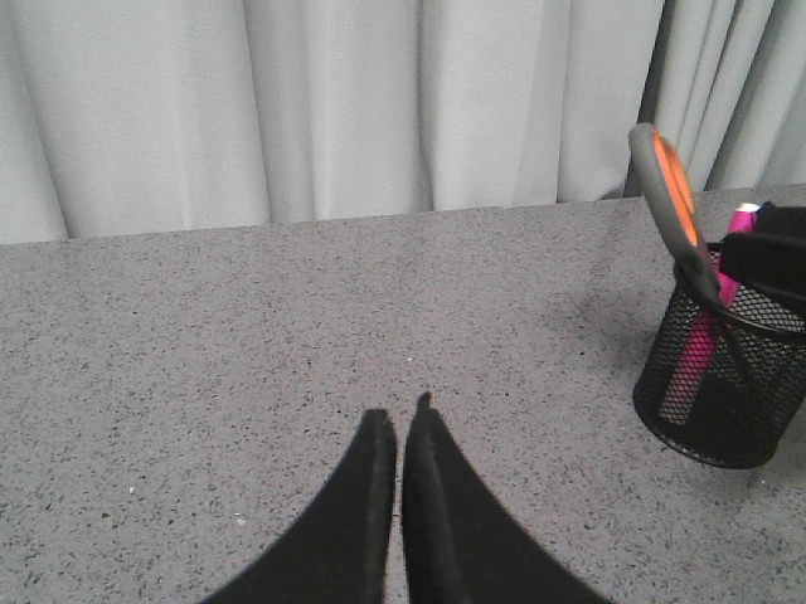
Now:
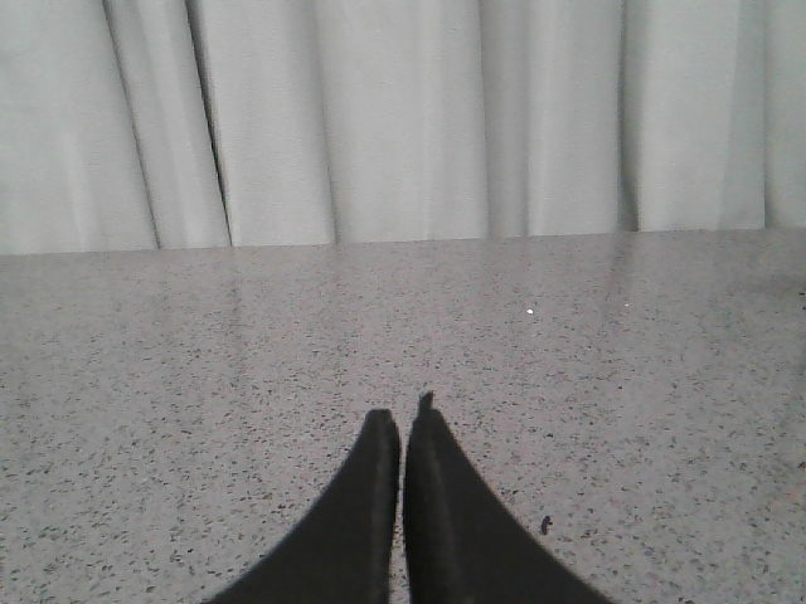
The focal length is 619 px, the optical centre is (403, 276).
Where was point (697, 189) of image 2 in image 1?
[493, 171]
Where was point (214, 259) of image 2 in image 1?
out of view
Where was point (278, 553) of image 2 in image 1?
on the gripper
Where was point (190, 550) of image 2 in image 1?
out of view
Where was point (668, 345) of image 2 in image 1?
hidden
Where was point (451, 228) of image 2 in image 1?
[218, 219]
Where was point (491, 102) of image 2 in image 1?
[261, 63]
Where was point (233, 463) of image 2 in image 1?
out of view
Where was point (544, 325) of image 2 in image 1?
[315, 410]
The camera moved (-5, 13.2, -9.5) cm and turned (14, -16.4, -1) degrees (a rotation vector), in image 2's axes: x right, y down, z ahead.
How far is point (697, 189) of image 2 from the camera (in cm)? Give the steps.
In image 1: (493, 171)
Lens distortion: small
Without the rotation = (493, 171) rotated by (-14, 16.4, 1) degrees = (687, 325)
Parallax in y = 325 - 189 = 136 px
Pixels from centre = 325 - 276 = 49 px
Depth = (focal length * move down - pixels from centre * move ahead) / parallax = (619 * 13.2 - 49 * (-9.5)) / 136 = (8170.8 - (-465.5)) / 136 = 8636.3 / 136 = 63.5 cm
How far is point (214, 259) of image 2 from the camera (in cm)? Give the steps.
In image 1: out of view, so can't triangulate
Depth ~ 60.8 cm
